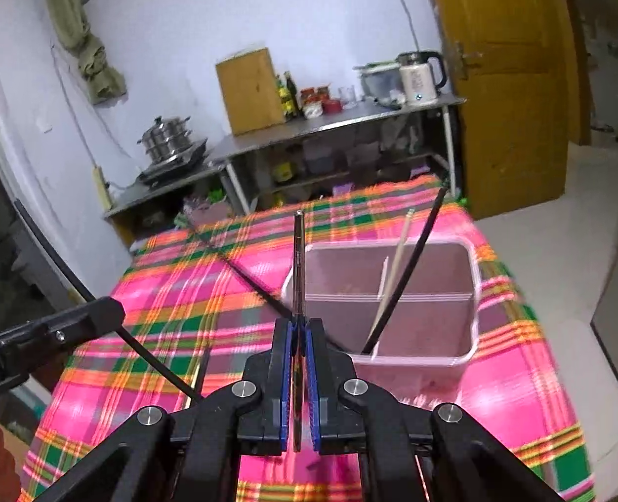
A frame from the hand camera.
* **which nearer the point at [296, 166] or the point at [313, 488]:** point at [313, 488]
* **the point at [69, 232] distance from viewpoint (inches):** 43.0
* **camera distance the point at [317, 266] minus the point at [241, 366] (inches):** -2.9
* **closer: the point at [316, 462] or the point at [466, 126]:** point at [316, 462]
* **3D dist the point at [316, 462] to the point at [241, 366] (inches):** 6.3
